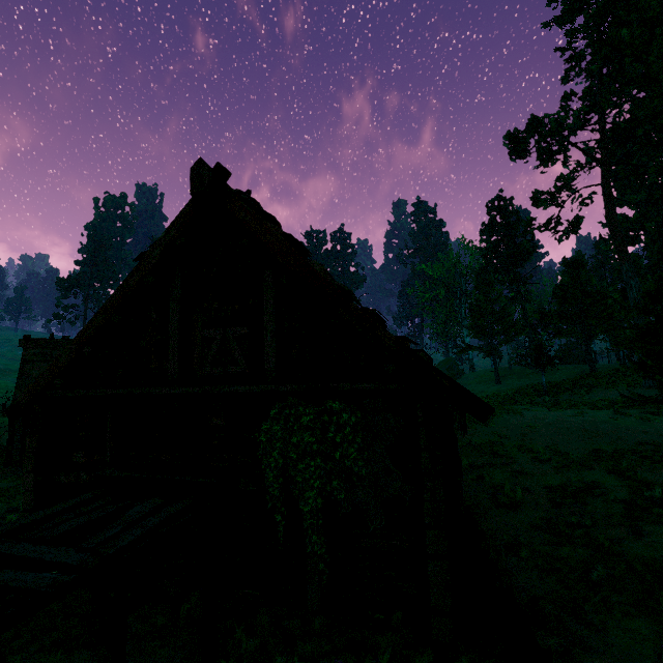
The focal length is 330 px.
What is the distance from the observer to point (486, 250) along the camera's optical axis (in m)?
44.3

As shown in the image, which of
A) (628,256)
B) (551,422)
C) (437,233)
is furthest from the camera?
(437,233)

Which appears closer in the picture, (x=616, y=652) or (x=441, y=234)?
(x=616, y=652)

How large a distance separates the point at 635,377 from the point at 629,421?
41.7 ft

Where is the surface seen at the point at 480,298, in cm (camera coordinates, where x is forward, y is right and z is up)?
(4050, 1816, 399)

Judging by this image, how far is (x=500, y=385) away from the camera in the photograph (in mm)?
38344

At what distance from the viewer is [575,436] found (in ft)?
45.8

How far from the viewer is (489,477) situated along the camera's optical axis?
10492 mm

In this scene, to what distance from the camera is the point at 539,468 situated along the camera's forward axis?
10.7 meters

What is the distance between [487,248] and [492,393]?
792 inches

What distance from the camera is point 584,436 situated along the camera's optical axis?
13891 millimetres

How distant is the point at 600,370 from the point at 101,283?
8359 cm

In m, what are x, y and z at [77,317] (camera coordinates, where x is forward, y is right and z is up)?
(62.97, -48.31, 2.66)

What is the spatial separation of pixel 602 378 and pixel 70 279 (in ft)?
267

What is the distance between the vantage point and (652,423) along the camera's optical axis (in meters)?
16.4

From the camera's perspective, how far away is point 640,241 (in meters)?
56.8

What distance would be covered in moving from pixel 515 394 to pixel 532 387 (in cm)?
170

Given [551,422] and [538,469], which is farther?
[551,422]

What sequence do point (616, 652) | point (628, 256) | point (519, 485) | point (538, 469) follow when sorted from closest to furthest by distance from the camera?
point (616, 652) < point (519, 485) < point (538, 469) < point (628, 256)

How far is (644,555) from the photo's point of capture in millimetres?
5668

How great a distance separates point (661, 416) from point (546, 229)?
18755mm

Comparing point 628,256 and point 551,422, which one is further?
point 628,256

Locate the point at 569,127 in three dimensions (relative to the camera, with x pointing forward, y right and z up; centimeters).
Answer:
(2792, 2003, 1715)
